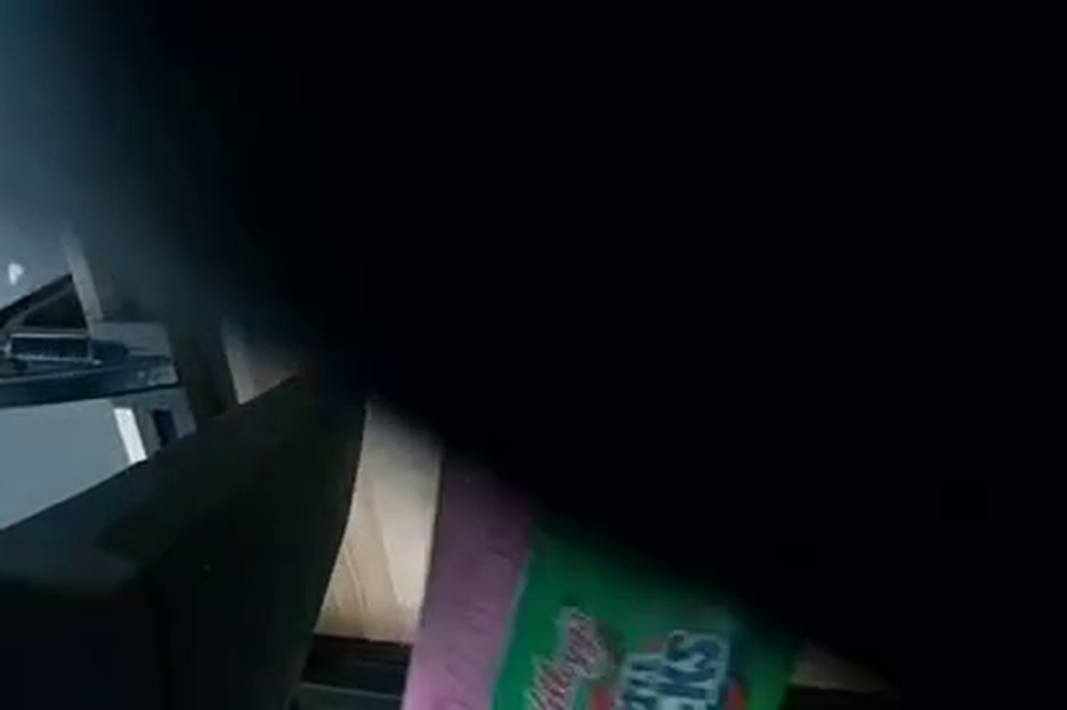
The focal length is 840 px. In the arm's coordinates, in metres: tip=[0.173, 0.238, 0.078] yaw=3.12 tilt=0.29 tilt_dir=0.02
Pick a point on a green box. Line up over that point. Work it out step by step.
Green box: at (591, 646)
Spot straight below the gripper: (611, 396)
Error right in the picture ≈ 0.005 m, after correcting for the viewing angle (in raw pixels, the point is left of the landing spot)
Error up in the picture ≈ -0.009 m
Picture right, in the arm's axes = (cos(yaw), sin(yaw)) = (cos(3.12), sin(3.12)) = (-1.000, 0.022)
Picture up, in the arm's axes = (-sin(yaw), cos(yaw)) = (-0.022, -1.000)
Move = error right × picture right + error up × picture up = 0.005 × (-1.000, 0.022) + (-0.009) × (-0.022, -1.000) = (-0.005, 0.009) m
Goal = tip + move = (0.173, 0.238) + (-0.005, 0.009) = (0.168, 0.247) m
Length of the move = √((-0.005)² + 0.009²) = 0.010 m
Lined up before the move (within 0.02 m)? 0.010 < 0.02, so yes
